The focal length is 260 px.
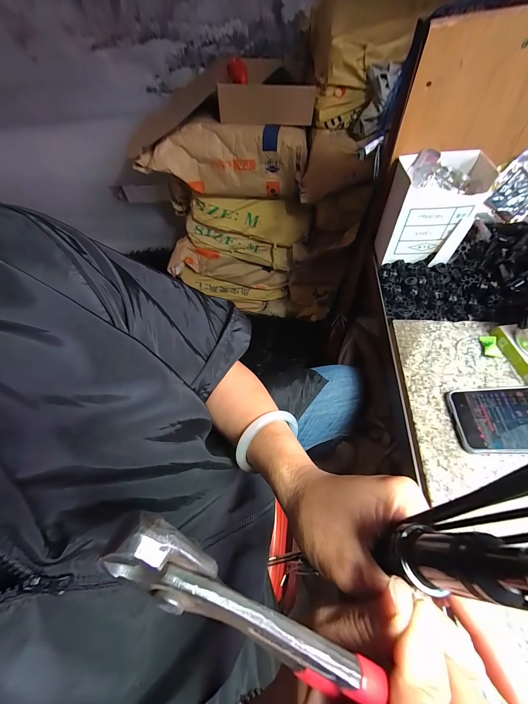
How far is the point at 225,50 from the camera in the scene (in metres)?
1.018

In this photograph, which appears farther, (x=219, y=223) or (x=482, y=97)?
(x=219, y=223)

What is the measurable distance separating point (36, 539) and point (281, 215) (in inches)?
41.44

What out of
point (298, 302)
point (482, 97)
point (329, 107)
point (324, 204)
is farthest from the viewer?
point (298, 302)

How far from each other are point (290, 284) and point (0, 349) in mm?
1214

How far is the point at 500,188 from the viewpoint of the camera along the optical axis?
1.396 feet

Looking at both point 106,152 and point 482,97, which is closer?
point 482,97

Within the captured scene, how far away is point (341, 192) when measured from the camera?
0.851 m

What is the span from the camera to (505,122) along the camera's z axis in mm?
373

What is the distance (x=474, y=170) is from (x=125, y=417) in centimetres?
58.1

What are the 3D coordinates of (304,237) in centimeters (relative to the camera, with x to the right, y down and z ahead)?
(15.2, -42.9, 98.0)

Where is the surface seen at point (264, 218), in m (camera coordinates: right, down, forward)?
(0.003, -0.501, 0.978)

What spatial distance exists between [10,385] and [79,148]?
6.024 feet

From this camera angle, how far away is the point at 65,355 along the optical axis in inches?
6.15

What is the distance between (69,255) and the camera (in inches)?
6.56

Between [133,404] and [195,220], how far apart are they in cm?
105.2

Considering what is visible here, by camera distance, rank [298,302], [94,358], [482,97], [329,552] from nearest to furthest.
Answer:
[329,552] < [94,358] < [482,97] < [298,302]

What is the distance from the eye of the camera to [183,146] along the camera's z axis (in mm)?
791

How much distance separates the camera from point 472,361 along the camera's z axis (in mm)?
360

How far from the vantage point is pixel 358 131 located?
0.739 m

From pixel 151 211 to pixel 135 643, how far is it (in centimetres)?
184.4

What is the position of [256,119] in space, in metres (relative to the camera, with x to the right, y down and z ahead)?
(-0.022, -0.718, 0.804)

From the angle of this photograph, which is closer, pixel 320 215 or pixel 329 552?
pixel 329 552
